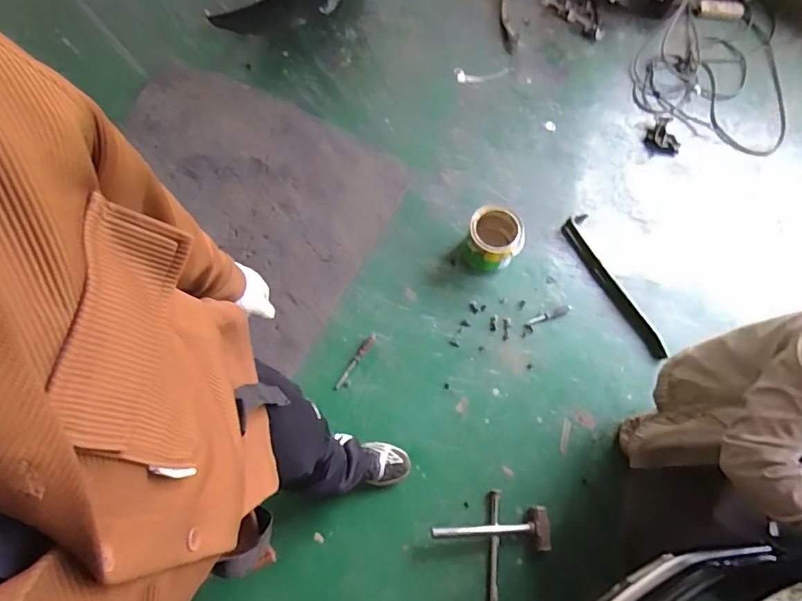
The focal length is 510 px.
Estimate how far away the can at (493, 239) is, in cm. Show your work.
Opposite edges: (492, 205), (492, 272)
True span ≈ 20.7 cm
Span in the image = 272 - 205 = 67 px
Distance from the camera = focal length * true span / span in the image = 510 * 20.7 / 67 = 157.6 cm
